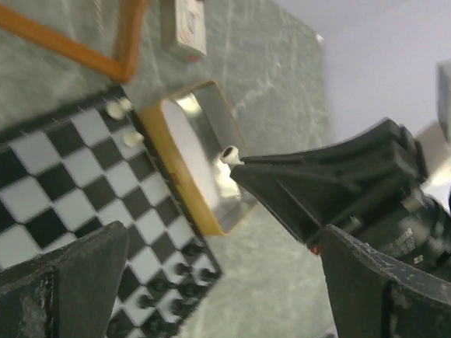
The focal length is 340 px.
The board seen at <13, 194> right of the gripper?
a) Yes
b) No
b
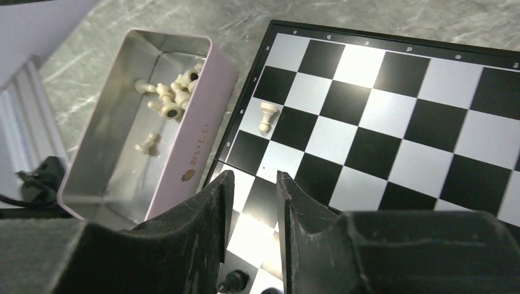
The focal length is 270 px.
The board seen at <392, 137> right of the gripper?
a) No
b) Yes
b
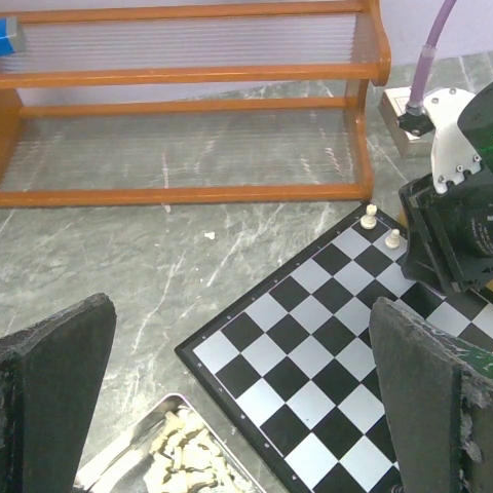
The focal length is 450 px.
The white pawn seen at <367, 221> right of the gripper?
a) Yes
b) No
a
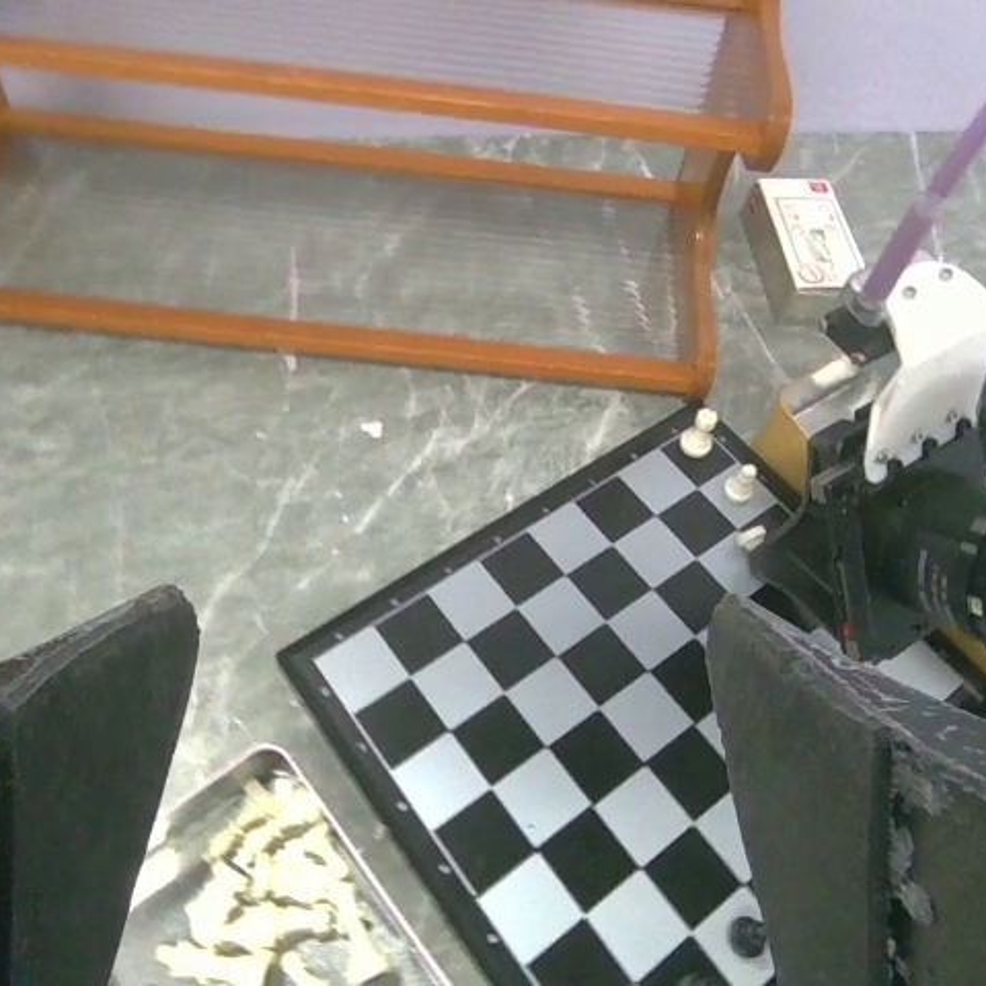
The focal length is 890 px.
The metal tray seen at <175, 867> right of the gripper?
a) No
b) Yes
a
